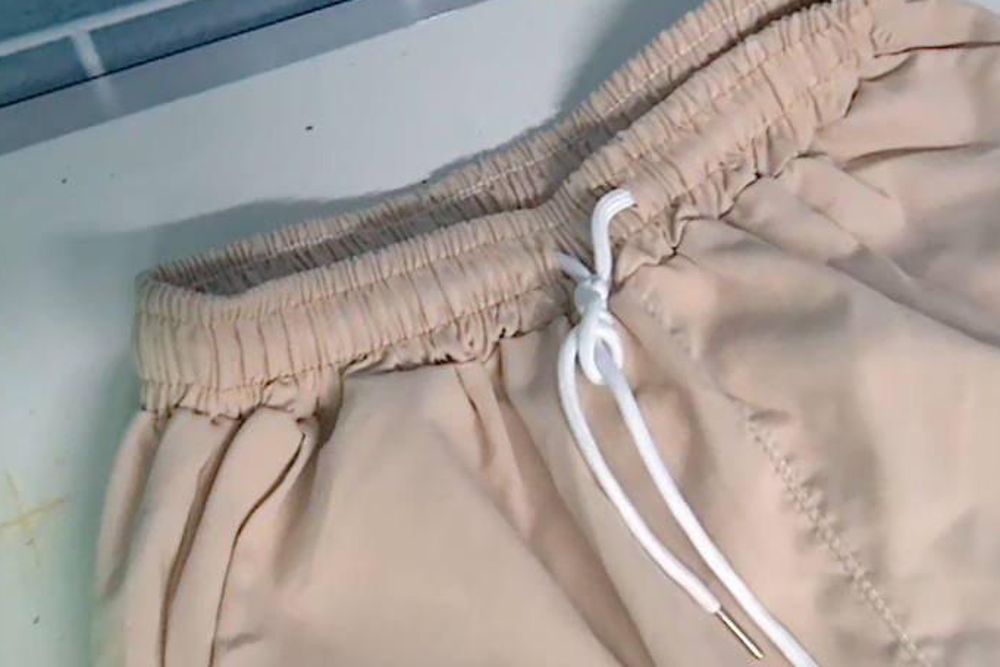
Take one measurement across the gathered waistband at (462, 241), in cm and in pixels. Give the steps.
Physical size ≈ 33.1 cm
Edges: (143, 400), (949, 0)
Apparent size = √((949 - 143)² + (400 - 0)²) = 900 px
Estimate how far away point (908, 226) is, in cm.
36.2
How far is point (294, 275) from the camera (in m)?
0.311
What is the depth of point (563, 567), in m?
0.318
